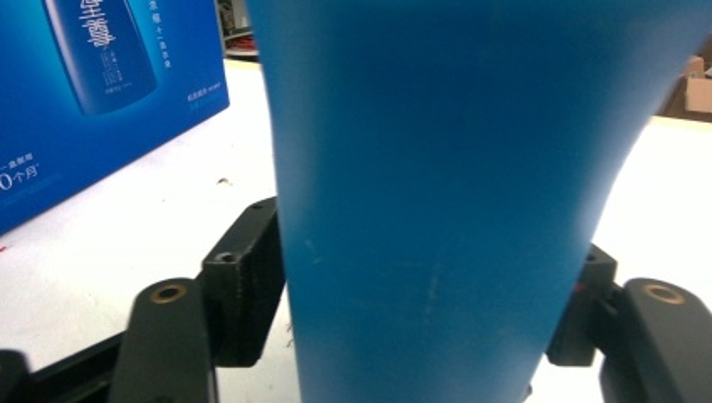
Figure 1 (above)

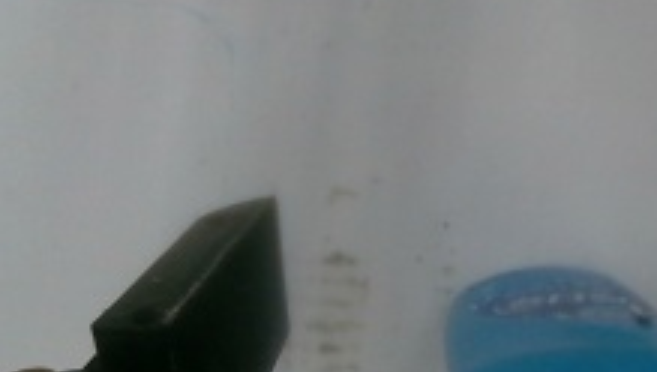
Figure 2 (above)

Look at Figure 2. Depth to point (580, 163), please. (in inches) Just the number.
12.0
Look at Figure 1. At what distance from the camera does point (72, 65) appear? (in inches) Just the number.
9.2
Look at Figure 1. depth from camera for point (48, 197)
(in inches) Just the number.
9.4
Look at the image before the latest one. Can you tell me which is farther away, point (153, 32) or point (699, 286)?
point (153, 32)
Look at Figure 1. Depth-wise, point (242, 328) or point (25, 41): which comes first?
point (242, 328)
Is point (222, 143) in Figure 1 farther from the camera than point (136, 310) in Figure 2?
Yes
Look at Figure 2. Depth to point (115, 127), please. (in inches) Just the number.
13.9
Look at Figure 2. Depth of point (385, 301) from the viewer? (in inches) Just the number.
12.8
